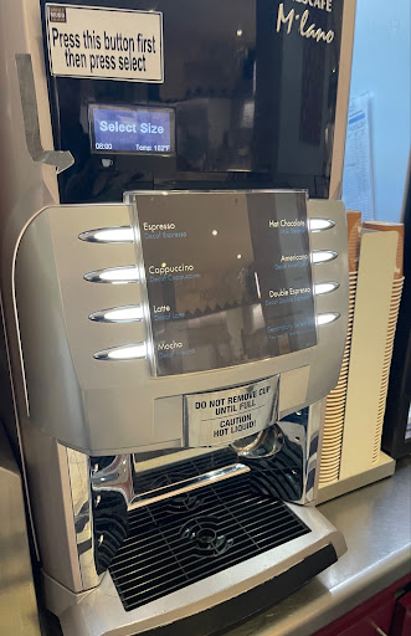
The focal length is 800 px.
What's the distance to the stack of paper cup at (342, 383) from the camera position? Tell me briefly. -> Depth: 113.8 cm.
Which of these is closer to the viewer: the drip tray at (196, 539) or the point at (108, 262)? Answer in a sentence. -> The point at (108, 262) is closest.
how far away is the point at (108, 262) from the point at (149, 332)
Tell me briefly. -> Close to 8.0 cm.
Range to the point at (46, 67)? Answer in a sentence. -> The camera is 75.0 cm from the point at (46, 67).
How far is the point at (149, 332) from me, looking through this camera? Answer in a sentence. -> The point at (149, 332) sits about 79.7 cm away.
